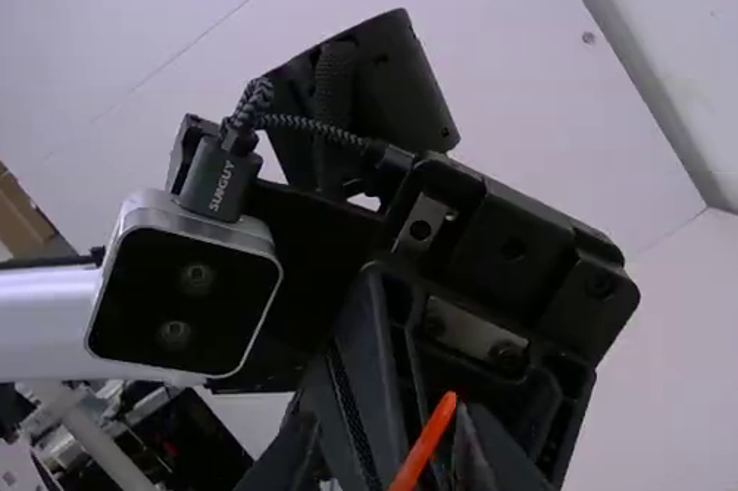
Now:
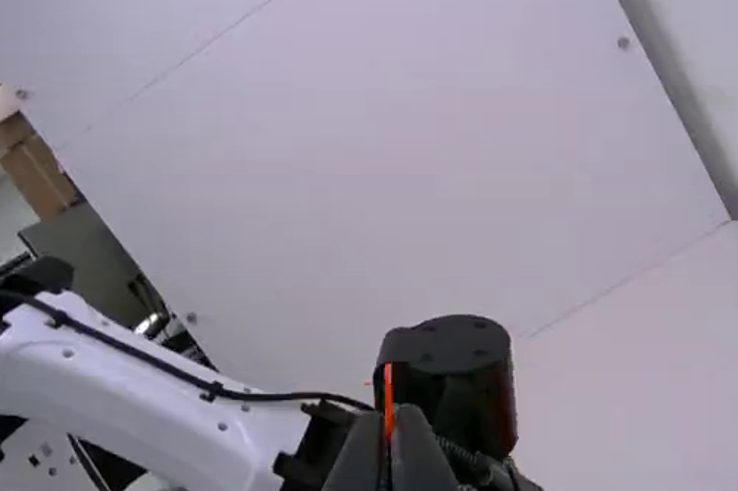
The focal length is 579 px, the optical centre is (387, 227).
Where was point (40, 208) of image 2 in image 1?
[13, 245]
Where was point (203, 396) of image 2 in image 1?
moved
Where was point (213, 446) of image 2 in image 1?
moved
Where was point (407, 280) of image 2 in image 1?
hidden
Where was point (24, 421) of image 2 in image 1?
out of view
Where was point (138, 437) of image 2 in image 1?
moved
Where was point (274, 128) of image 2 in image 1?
hidden
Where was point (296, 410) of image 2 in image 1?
moved
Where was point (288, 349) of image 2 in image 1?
hidden
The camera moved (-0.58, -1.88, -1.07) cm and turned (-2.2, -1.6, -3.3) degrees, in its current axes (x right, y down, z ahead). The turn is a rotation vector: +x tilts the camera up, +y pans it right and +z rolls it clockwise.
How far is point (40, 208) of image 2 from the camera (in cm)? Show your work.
Same point in image 1: (13, 245)
Lens distortion: small
With the camera's turn undone = (13, 245) rotated by (2.2, 1.6, 3.3) degrees = (36, 202)
Parallax in y = 202 - 208 = -6 px, too small to triangulate
Estimated depth ≈ 250.1 cm
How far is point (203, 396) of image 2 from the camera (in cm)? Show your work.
Same point in image 1: it moved, so can't triangulate
Estimated depth ≈ 32.7 cm
